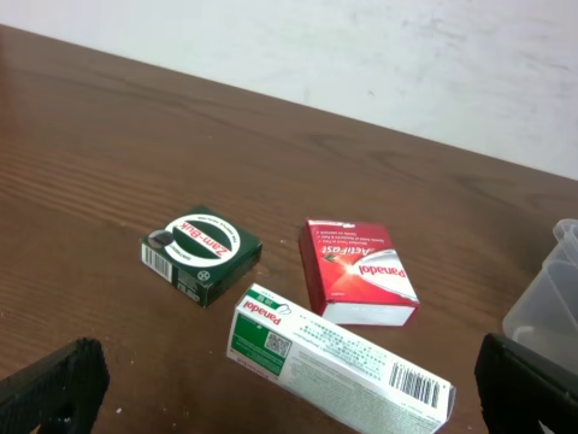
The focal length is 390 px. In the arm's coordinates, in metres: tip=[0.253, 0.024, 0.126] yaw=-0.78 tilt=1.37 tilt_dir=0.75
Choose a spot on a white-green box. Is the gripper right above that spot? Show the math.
White-green box: pixel (366, 386)
Where the gripper would land: below the picture
Error right in the picture ≈ 0.065 m
Error up in the picture ≈ 0.051 m
Picture right, in the arm's axes = (cos(yaw), sin(yaw)) = (cos(-0.78), sin(-0.78)) = (0.711, -0.703)
Picture up, in the arm's axes = (-sin(yaw), cos(yaw)) = (0.703, 0.711)
Move = error right × picture right + error up × picture up = 0.065 × (0.711, -0.703) + 0.051 × (0.703, 0.711) = (0.082, -0.009) m
New position = tip + move = (0.253, 0.024) + (0.082, -0.009) = (0.335, 0.015) m
Distance to move = √(0.082² + (-0.009)²) = 0.082 m
Lined up (within 0.02 m)? 0.082 ≥ 0.02, so no
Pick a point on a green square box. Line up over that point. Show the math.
Green square box: pixel (200, 252)
Where the gripper would land: below the picture
Error right in the picture ≈ -0.035 m
Error up in the picture ≈ 0.150 m
Picture right, in the arm's axes = (cos(yaw), sin(yaw)) = (cos(-0.78), sin(-0.78)) = (0.711, -0.703)
Picture up, in the arm's axes = (-sin(yaw), cos(yaw)) = (0.703, 0.711)
Move = error right × picture right + error up × picture up = -0.035 × (0.711, -0.703) + 0.150 × (0.703, 0.711) = (0.081, 0.131) m
New position = tip + move = (0.253, 0.024) + (0.081, 0.131) = (0.334, 0.155) m
Distance to move = √(0.081² + 0.131²) = 0.154 m
Lined up before moving (within 0.02 m)? 0.154 ≥ 0.02, so no
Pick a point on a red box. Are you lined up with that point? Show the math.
Red box: pixel (358, 283)
Where the gripper would land: below the picture
Error right in the picture ≈ 0.080 m
Error up in the picture ≈ 0.138 m
Picture right, in the arm's axes = (cos(yaw), sin(yaw)) = (cos(-0.78), sin(-0.78)) = (0.711, -0.703)
Picture up, in the arm's axes = (-sin(yaw), cos(yaw)) = (0.703, 0.711)
Move = error right × picture right + error up × picture up = 0.080 × (0.711, -0.703) + 0.138 × (0.703, 0.711) = (0.154, 0.042) m
New position = tip + move = (0.253, 0.024) + (0.154, 0.042) = (0.407, 0.066) m
Distance to move = √(0.154² + 0.042²) = 0.160 m
Lined up (within 0.02 m)? 0.160 ≥ 0.02, so no
